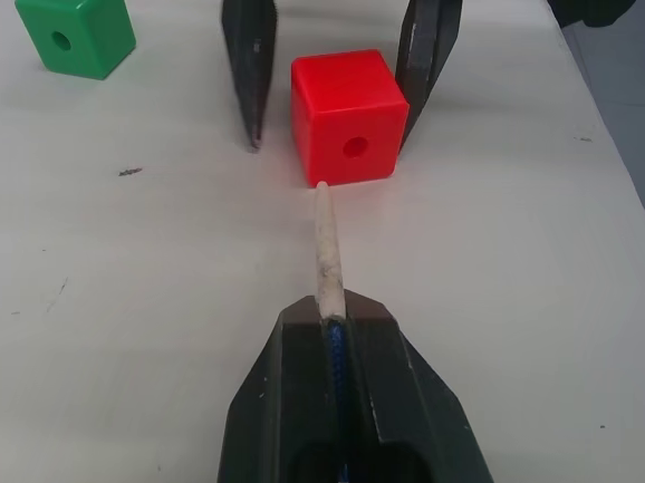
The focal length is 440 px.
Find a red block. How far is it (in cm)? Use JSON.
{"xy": [350, 108], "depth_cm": 12.1}
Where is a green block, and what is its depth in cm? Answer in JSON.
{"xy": [83, 38], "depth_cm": 16.8}
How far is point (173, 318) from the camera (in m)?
0.12
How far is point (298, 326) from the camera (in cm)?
7.5
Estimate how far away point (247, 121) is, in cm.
14.8
